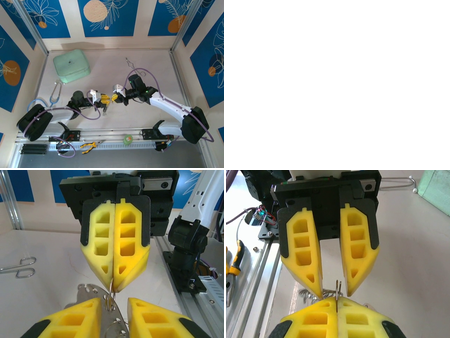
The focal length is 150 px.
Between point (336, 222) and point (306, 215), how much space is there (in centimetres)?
4.6

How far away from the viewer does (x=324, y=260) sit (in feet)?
1.040

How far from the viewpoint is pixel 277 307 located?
26.6 centimetres

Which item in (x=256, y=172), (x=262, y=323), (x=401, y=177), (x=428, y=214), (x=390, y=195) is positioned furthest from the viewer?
(x=401, y=177)

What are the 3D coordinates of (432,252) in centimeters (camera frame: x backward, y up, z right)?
(-31.1, 0.2, 20.0)

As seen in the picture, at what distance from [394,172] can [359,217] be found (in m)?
0.501

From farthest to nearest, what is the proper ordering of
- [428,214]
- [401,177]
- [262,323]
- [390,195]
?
[401,177] → [390,195] → [428,214] → [262,323]

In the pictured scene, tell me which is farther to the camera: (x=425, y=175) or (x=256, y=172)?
(x=425, y=175)

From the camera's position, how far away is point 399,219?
0.373 m

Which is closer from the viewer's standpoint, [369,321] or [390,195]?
[369,321]

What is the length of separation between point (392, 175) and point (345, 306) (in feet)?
1.773

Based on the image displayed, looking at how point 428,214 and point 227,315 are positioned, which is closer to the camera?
point 227,315

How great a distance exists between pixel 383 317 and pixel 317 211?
104mm

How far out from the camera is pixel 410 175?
487mm

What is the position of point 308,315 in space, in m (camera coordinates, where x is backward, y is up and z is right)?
(-0.070, -0.030, -0.014)

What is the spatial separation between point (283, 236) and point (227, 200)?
0.528 meters

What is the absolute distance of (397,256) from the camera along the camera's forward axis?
0.312m

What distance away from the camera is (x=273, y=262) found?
12.76 inches

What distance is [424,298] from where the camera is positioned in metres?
0.259

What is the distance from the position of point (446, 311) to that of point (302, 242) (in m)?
0.269

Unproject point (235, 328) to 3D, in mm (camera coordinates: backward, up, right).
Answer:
(-249, -131, -179)

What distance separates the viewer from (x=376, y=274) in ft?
0.957

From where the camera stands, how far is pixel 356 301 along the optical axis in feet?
0.866
